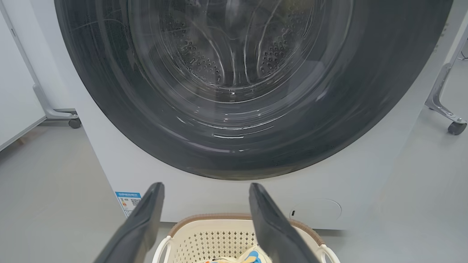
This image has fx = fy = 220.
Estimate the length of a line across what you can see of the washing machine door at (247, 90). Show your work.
Real span ≈ 44.4 cm
Endpoints: (88, 90), (406, 90)
Span in pixels = 406 - 88 = 318 px
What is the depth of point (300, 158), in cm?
35.8
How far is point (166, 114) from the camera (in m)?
0.378
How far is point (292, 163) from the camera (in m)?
0.365
